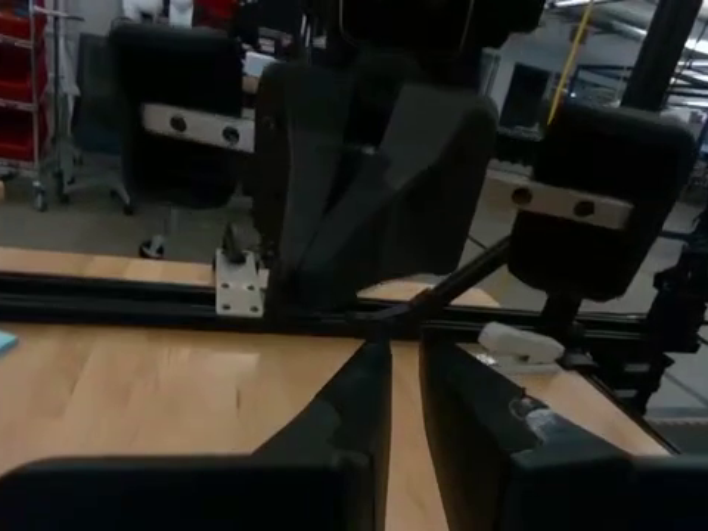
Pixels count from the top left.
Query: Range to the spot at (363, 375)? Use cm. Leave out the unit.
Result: 8.0
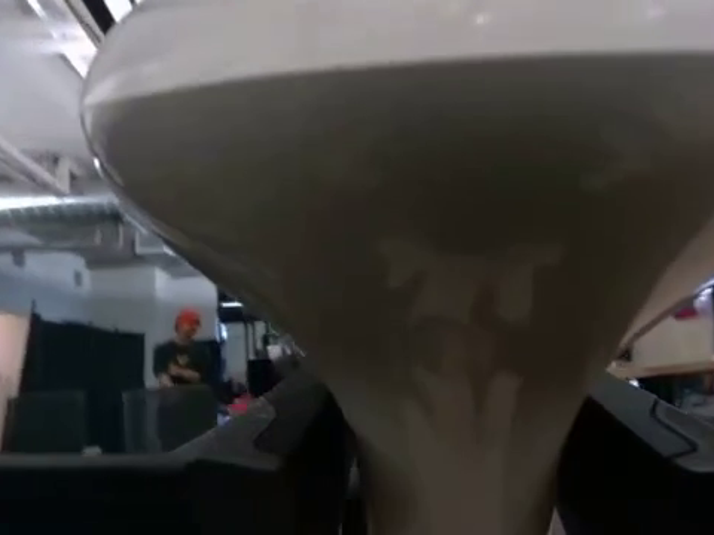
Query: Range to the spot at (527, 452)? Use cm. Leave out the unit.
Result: 6.8
